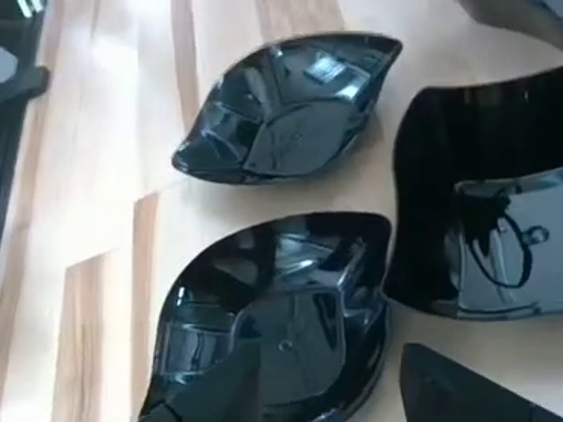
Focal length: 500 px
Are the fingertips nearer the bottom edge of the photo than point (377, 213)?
yes
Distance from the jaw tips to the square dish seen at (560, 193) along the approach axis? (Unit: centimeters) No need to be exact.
7cm
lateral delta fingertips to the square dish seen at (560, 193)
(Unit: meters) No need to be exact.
0.08m to the right
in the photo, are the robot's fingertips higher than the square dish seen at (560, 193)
no
